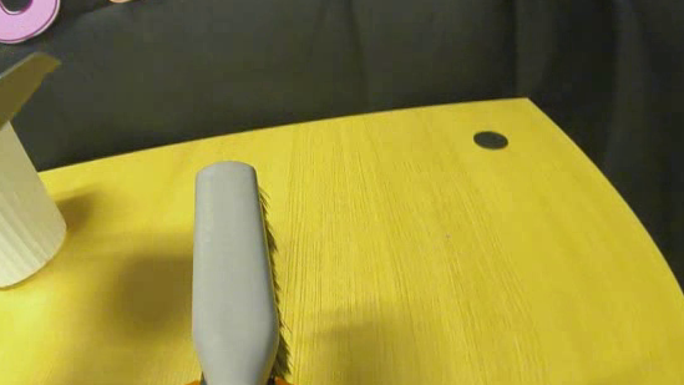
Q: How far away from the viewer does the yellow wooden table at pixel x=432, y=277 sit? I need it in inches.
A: about 16.7 inches
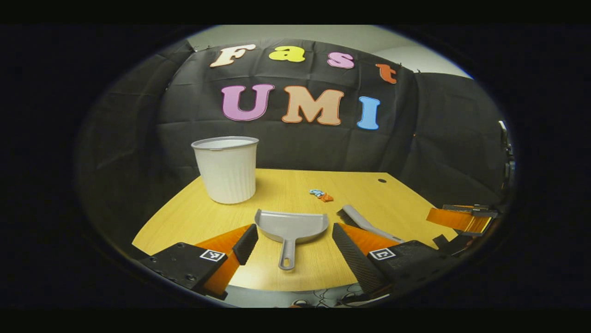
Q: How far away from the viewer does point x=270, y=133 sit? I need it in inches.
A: about 27.1 inches
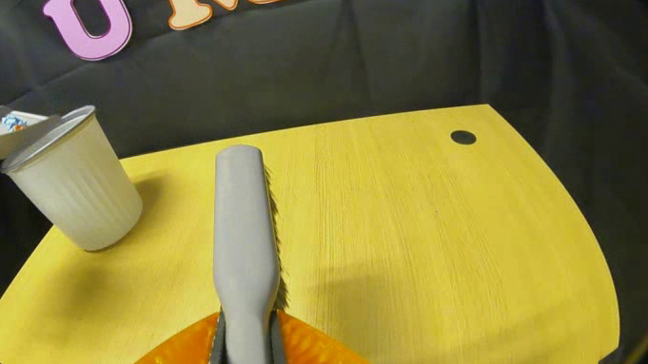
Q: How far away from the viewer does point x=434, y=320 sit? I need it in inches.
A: about 13.0 inches
